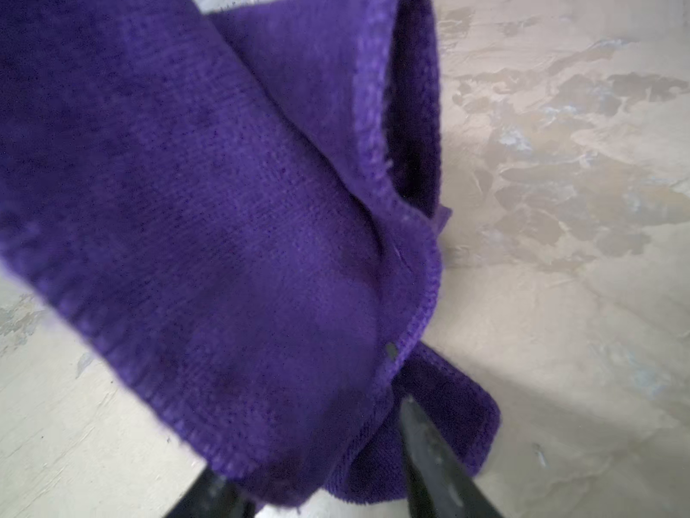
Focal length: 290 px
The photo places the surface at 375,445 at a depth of 12 cm.
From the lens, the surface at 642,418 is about 11 cm away.
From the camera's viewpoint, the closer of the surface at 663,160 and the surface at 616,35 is the surface at 663,160.
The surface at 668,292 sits 13 cm from the camera.
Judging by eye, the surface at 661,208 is 14 cm from the camera.
